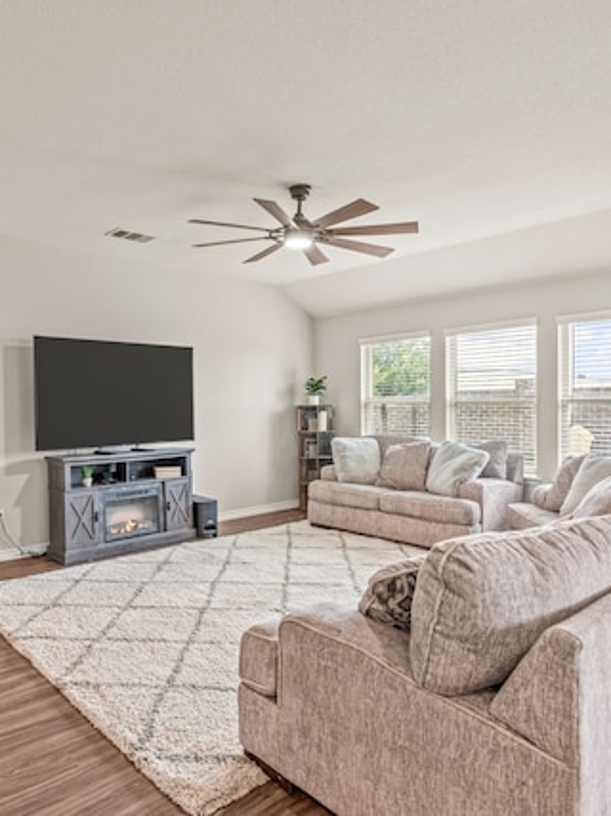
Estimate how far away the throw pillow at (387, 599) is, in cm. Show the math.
Edges: (415, 557), (401, 631)
Actual size ≈ 22.6 cm
Size in the image = √((415 - 401)² + (631 - 557)²) = 75 px
Focal length ≈ 600 px
Depth = focal length × actual size / size in the image = 600 × 22.6 / 75 = 180.8 cm
